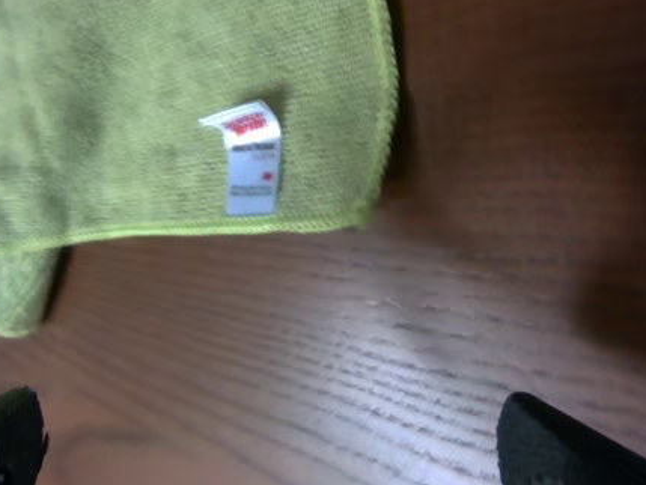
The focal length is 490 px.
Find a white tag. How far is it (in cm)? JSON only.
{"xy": [247, 124], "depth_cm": 14.7}
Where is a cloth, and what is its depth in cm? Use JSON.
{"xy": [67, 155], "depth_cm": 20.2}
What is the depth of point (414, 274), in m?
0.13
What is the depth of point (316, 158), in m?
0.14
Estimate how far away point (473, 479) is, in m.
0.13
